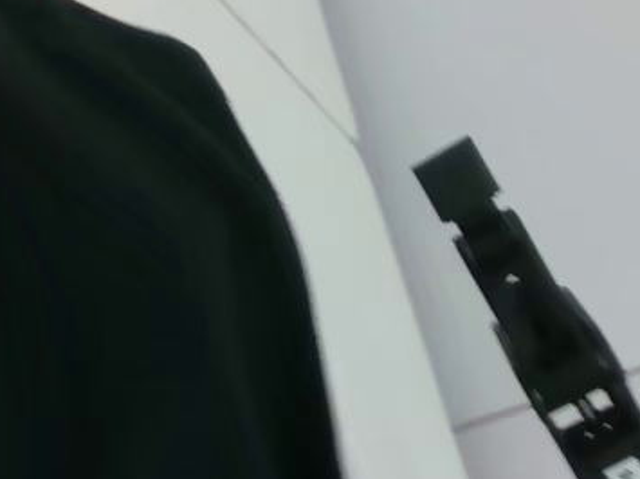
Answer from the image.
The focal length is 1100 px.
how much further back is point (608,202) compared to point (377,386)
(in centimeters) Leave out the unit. 16.4
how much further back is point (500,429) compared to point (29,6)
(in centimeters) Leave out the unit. 42.2
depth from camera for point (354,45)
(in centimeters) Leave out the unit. 78.5
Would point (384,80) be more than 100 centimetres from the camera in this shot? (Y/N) N
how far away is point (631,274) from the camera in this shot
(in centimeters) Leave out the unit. 70.7
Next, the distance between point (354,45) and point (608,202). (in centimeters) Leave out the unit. 20.8
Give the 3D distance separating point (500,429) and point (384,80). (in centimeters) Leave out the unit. 25.3
